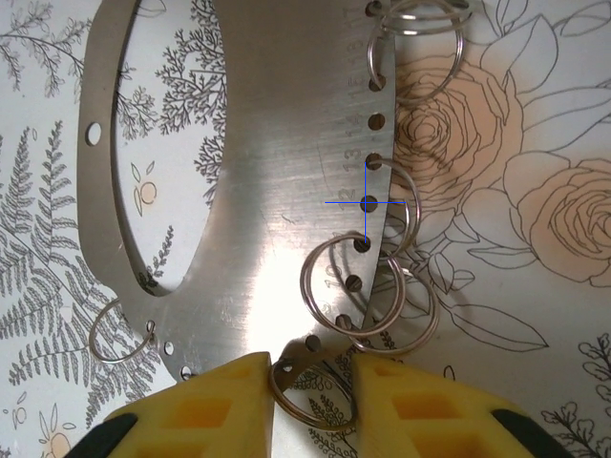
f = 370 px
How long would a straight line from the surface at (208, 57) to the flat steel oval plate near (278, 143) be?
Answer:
Approx. 4.2 cm
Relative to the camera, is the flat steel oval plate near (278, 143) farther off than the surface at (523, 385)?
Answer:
Yes
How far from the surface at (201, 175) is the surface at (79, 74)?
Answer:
Approx. 7.3 cm
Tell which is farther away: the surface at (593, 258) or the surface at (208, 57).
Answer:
The surface at (208, 57)
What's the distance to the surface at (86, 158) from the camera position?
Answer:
Approx. 13.7 cm
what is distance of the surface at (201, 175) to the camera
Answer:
Approx. 11.8 cm
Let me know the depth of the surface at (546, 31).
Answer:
Approx. 8.4 cm
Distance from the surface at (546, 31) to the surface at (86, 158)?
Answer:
Approx. 14.8 cm
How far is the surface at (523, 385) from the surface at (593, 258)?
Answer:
Approx. 3.1 cm
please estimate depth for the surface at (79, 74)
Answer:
Approx. 14.2 cm
